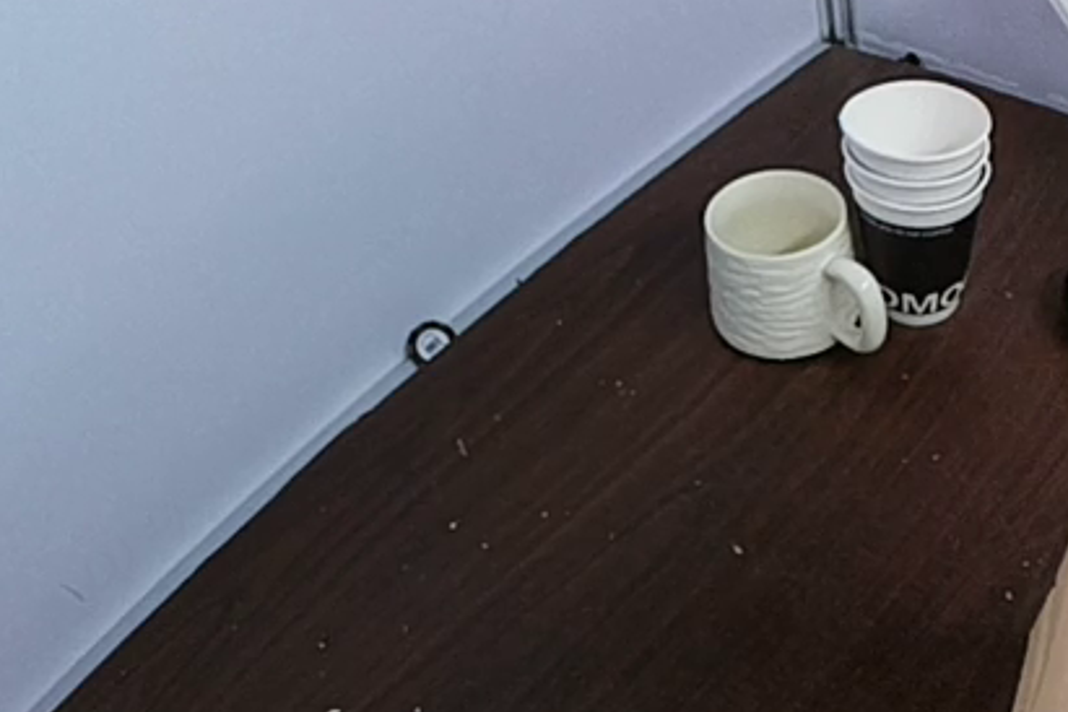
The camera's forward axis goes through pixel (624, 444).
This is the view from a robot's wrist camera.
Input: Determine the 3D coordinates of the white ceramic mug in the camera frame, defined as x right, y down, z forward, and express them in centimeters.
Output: (8.7, -10.6, 50.1)
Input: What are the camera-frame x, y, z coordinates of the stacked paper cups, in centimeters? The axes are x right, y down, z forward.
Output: (16.1, -14.4, 45.3)
